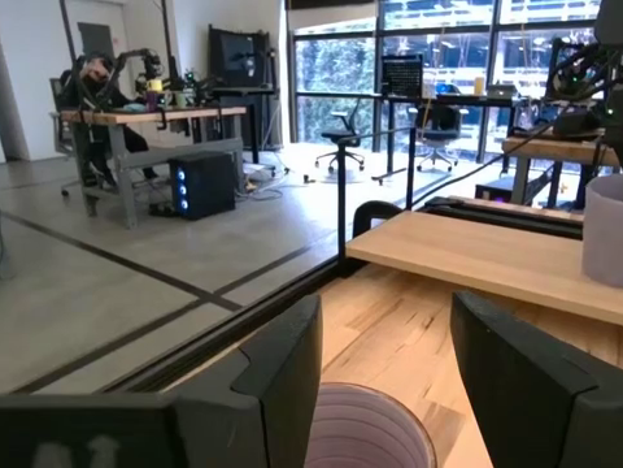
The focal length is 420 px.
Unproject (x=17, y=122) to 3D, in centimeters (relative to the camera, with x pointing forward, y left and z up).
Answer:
(456.6, 301.4, 114.1)

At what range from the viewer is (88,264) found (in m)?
2.621

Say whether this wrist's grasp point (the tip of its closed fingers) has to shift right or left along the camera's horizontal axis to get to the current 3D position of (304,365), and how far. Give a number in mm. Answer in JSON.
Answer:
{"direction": "left", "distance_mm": 20}

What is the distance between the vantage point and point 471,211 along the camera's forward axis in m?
0.777

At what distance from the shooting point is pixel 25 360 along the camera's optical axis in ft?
5.770

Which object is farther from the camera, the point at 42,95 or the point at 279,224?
the point at 42,95

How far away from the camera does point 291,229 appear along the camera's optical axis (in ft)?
10.310

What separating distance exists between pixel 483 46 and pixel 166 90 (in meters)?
2.815

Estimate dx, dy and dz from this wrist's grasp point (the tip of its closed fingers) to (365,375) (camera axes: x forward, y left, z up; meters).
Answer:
(0.264, -0.029, -0.106)

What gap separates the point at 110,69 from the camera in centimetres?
304.9

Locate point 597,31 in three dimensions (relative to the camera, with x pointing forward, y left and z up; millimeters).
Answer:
(384, -277, 196)

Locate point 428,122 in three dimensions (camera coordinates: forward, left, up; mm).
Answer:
(4407, -1256, 1182)

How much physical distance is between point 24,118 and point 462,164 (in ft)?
15.084

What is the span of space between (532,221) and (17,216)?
153.61 inches

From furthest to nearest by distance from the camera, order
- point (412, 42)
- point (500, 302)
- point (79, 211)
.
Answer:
point (412, 42) > point (79, 211) > point (500, 302)

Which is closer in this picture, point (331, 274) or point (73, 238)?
point (331, 274)

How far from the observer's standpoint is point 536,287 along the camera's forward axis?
42.0 centimetres

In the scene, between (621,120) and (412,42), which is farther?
(412,42)

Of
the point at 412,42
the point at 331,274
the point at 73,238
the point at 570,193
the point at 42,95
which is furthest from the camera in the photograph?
the point at 42,95

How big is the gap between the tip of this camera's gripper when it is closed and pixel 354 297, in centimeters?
40.6

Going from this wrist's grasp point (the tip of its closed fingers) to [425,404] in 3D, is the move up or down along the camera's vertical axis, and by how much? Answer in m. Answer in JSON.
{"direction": "down", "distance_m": 0.119}

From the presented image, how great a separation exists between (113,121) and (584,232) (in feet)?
9.633

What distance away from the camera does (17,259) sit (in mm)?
2733

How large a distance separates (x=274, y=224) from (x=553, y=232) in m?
2.682

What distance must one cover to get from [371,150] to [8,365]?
13.328ft

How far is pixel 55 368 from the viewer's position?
1.702 meters

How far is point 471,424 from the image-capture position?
31.2 cm
